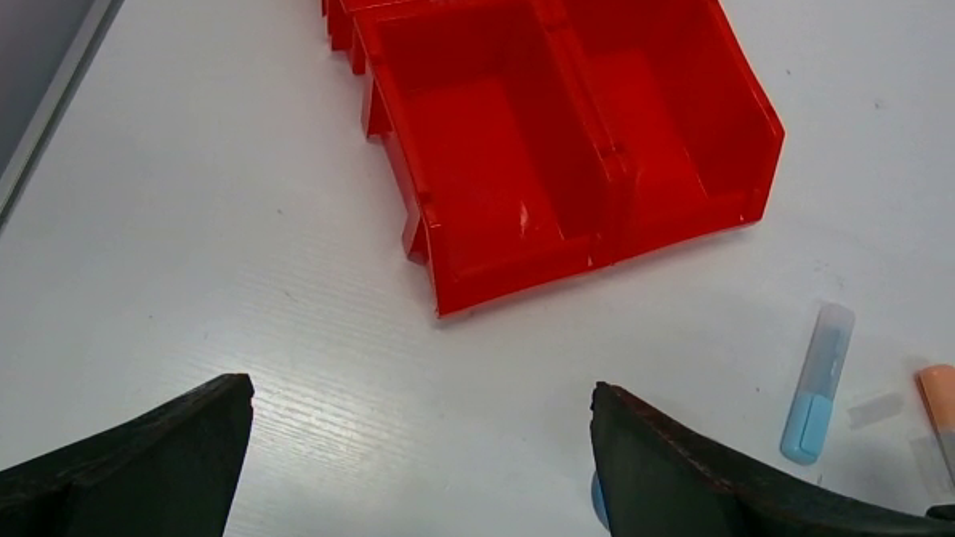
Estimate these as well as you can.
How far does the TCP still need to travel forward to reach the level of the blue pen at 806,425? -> Looks like 0.130 m.
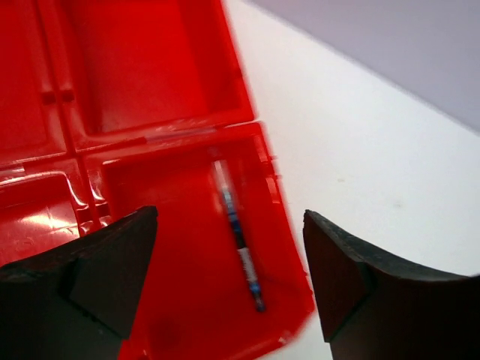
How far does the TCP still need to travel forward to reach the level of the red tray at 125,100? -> Looks like 0.133 m.
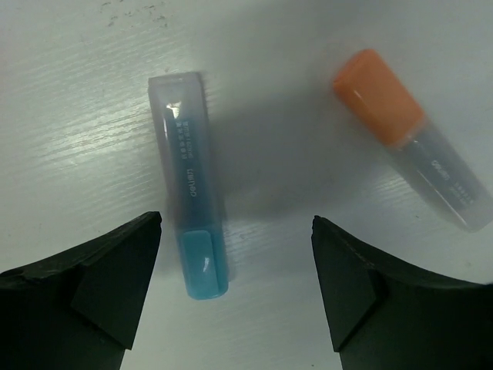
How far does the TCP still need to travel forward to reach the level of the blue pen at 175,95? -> Looks like 0.038 m.
